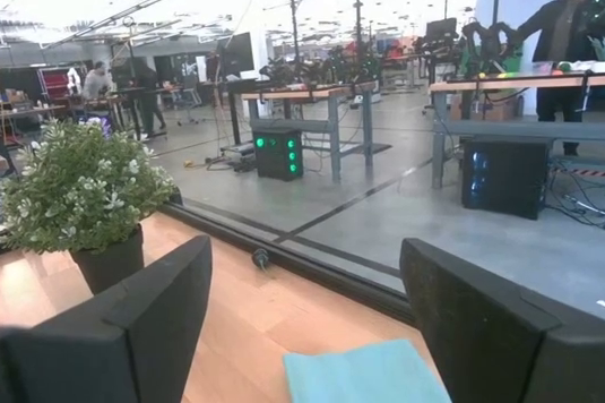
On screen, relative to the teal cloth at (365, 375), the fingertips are higher.
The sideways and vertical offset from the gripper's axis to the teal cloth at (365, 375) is 2.5 inches right and 7.0 inches down.
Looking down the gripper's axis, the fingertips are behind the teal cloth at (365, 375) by 5.0 inches.
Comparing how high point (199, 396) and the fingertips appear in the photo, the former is lower.
